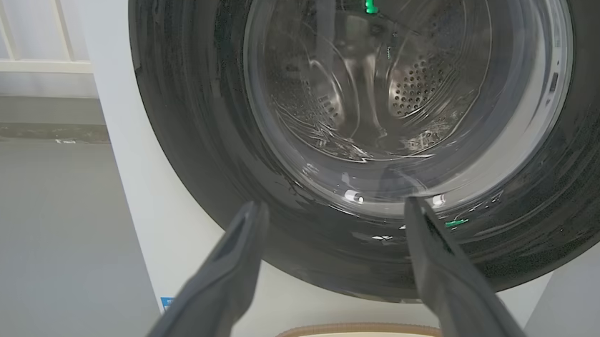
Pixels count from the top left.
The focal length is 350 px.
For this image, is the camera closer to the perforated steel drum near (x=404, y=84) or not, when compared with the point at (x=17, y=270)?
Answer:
yes
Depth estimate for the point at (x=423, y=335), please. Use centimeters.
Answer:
about 45.3 centimeters
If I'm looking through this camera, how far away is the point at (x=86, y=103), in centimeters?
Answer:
about 127.2 centimeters
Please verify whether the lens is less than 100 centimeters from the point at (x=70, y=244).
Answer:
yes
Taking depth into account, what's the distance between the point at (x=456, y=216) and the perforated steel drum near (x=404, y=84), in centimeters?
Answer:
about 16.1 centimeters
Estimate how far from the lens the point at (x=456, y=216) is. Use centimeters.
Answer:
about 39.0 centimeters
